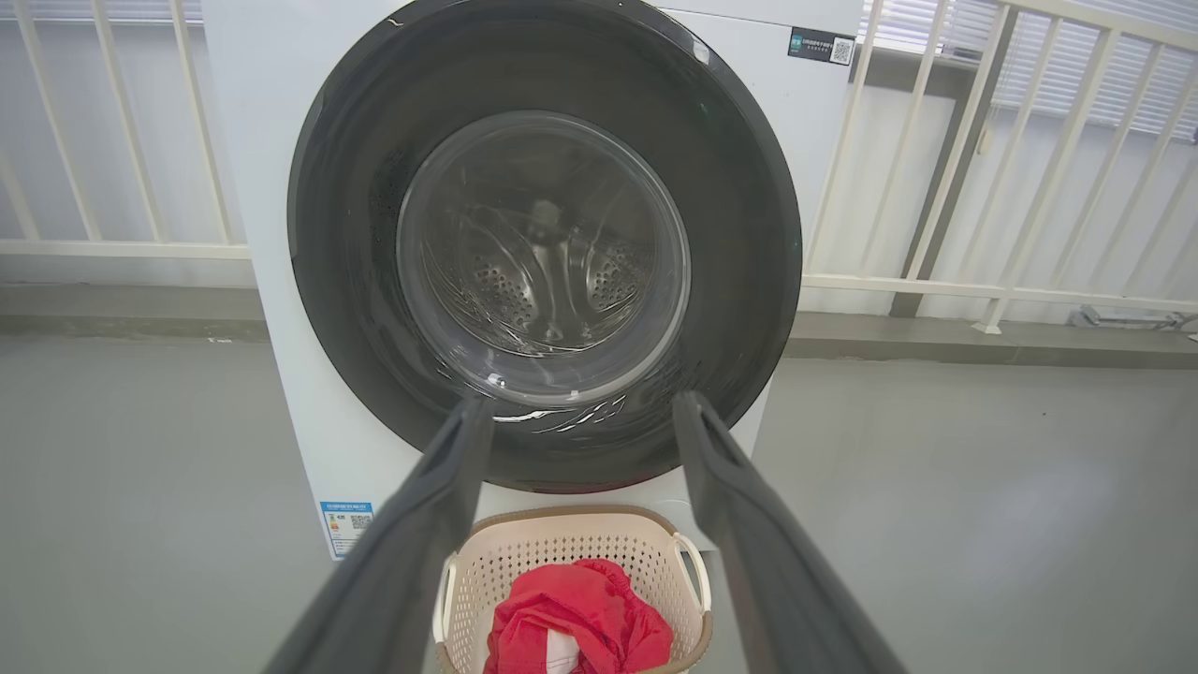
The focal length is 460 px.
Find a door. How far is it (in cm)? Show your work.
Position in the image: (739, 235)
Edge pixels: (289, 247), (800, 247)
Apparent span = 800 - 289 = 511 px
Real span ≈ 49.0 cm
Depth = focal length * real span / apparent span = 460 * 49.0 / 511 = 44.1 cm
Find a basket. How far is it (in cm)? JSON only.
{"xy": [562, 543], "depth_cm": 64.8}
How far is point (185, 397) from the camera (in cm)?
107.1
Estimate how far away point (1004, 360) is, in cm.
160.6
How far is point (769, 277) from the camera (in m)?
0.44
